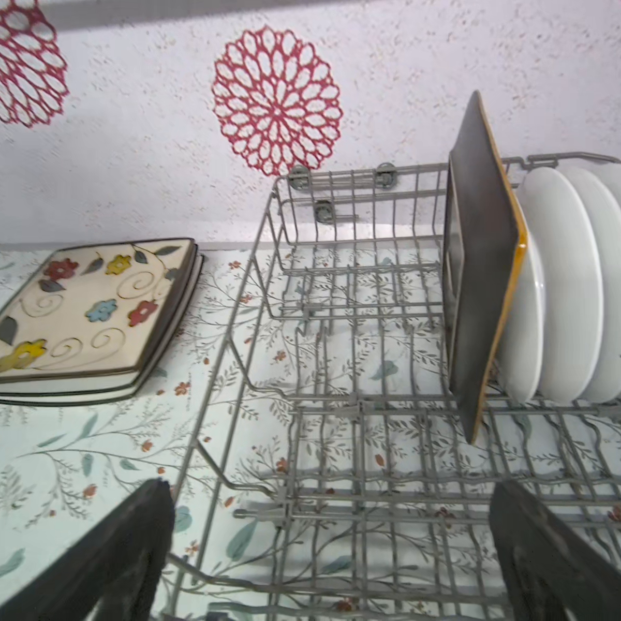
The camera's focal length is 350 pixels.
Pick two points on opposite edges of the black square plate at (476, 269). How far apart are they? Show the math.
Actual span ~ 20.4 cm
Edge pixels: (473, 442), (491, 131)
Apparent span = sqrt((491 - 473)**2 + (442 - 131)**2) = 312 px
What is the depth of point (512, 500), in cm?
8.5
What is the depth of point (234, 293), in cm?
46.8
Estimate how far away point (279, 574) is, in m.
0.243
